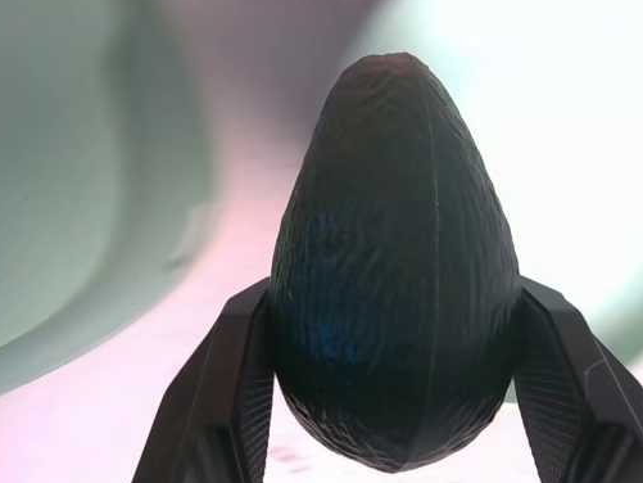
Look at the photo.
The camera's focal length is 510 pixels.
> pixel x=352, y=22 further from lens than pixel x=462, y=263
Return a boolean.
True
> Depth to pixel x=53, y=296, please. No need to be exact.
19 centimetres.
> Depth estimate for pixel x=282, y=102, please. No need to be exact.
19 centimetres.
